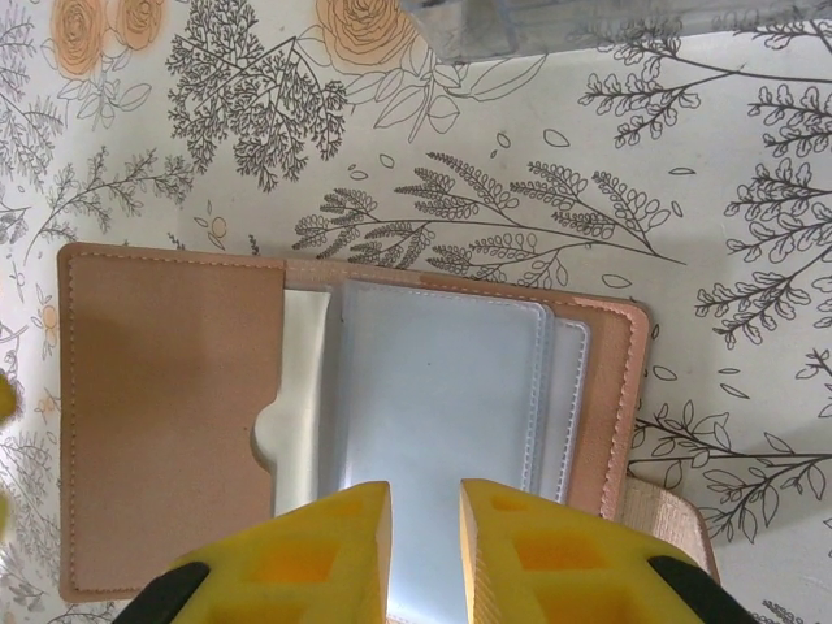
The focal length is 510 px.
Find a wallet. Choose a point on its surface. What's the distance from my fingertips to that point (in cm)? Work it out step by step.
Where the fingertips would meet: at (426, 505), depth ≈ 9.3 cm
Wallet: at (172, 337), depth ≈ 13.8 cm
Forward = object depth − fingertip depth = 13.8 − 9.3 = 4.5 cm
Right of the fingertips ≈ -6.9 cm
Down from the fingertips ≈ -2.9 cm
Total distance = √(forward² + right² + down²) = √(4.5² + (-6.9)² + (-2.9)²) = 8.7 cm
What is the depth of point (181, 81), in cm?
18.2
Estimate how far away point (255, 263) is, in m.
0.140
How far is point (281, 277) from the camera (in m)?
0.142
